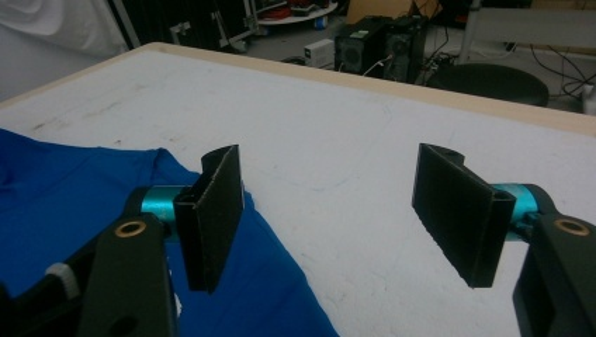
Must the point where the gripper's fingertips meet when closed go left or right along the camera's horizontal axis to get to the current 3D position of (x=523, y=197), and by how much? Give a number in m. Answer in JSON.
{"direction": "right", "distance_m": 0.046}

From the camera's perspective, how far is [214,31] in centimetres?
219.9

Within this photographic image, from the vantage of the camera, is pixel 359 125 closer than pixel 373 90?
Yes

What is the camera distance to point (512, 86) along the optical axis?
84.8cm

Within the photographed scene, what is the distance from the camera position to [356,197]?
279 millimetres

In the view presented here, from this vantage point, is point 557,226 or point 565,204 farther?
point 565,204

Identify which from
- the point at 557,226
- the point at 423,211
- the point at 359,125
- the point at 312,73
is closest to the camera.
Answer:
the point at 557,226

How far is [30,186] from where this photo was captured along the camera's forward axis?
13.42 inches

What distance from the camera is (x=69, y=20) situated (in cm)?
158.1

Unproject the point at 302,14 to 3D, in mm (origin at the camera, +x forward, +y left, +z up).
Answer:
(2784, -48, 1403)

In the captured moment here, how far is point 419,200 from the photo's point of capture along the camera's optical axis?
0.328 feet

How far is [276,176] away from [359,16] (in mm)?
2475

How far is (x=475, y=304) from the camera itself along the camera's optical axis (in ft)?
0.647

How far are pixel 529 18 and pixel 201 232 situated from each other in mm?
1782

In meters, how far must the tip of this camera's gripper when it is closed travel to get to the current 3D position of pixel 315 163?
0.210

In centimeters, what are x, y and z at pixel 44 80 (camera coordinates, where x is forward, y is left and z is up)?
(161.0, 134.5, 46.4)

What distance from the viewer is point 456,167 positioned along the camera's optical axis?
3.23 inches

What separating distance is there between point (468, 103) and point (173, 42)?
2061mm

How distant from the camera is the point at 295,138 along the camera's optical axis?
0.359m

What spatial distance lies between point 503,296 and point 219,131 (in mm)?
330

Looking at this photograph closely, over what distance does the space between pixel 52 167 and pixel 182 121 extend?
0.523ft

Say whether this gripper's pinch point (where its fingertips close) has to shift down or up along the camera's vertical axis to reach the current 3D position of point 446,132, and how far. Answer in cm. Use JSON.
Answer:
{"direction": "up", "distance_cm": 4.6}

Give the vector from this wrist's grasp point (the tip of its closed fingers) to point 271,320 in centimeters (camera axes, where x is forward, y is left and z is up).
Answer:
(8.7, 2.6, -9.4)

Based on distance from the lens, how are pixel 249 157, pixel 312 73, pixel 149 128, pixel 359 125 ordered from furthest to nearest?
pixel 312 73 → pixel 149 128 → pixel 359 125 → pixel 249 157

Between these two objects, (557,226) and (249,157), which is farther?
(249,157)

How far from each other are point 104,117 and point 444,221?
50.5 cm

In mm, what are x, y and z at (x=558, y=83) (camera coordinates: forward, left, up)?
(1652, -1422, 460)
